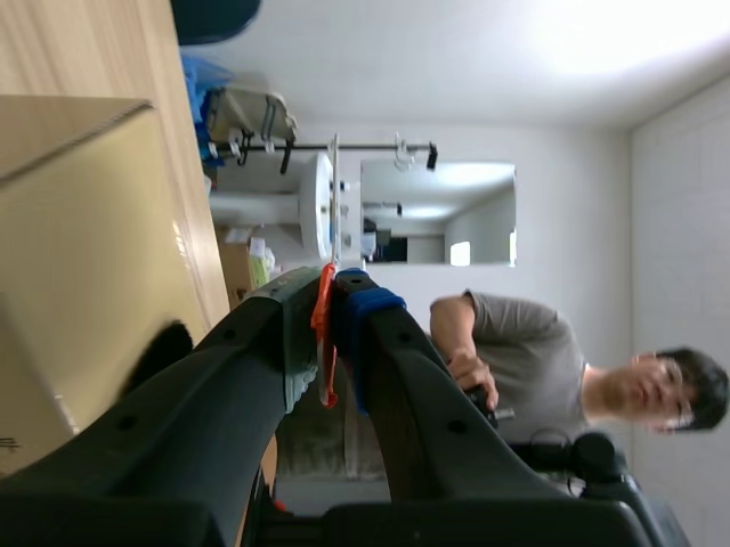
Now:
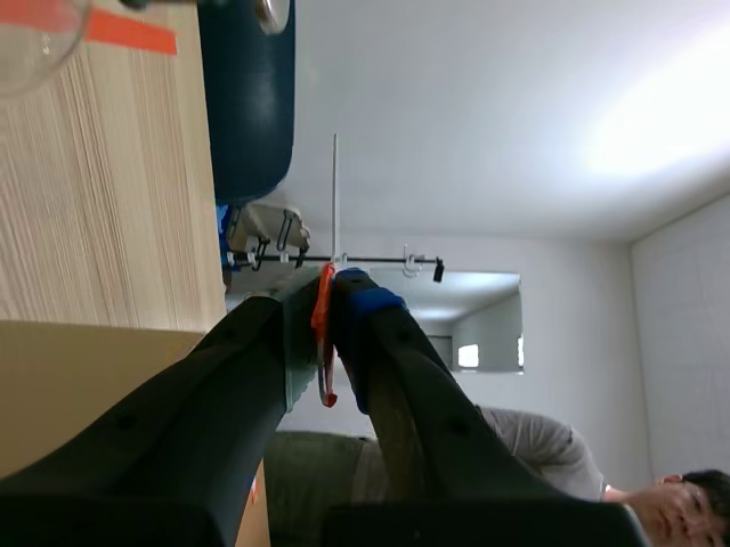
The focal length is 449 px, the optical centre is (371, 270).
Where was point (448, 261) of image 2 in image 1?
[442, 148]
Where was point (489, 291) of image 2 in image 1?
[483, 183]
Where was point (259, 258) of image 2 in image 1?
[244, 149]
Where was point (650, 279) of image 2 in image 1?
[649, 168]
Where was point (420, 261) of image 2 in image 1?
[412, 149]
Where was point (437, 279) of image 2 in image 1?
[430, 167]
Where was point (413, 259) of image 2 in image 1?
[405, 146]
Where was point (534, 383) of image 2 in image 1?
[525, 275]
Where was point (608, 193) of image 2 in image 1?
[614, 71]
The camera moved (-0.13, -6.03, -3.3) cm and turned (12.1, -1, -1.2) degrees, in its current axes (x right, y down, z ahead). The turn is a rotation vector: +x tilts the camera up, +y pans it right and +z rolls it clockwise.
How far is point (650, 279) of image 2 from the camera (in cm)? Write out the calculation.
In image 1: (649, 168)
Lens distortion: small
Corrected for the turn = (649, 168) rotated by (-12.1, 1, 1.2) degrees = (654, 270)
Shift in y = 270 - 279 = -9 px, too small to triangulate
Depth by eye: about 229.2 cm
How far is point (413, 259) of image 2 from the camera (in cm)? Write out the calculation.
In image 1: (405, 146)
Lens distortion: small
Corrected for the turn = (405, 146) rotated by (-12.1, 1, 1.2) degrees = (413, 244)
Shift in y = 244 - 259 = -15 px
Pixels from centre = 244 - 270 = -26 px
Depth = (focal length * move down - pixels from centre * move ahead) / shift = (449 * (-6.03) - (-26) * (-3.3)) / (-15) = (-2707.47 - 85.8) / (-15) = -2793.27 / (-15) = 186.2 cm
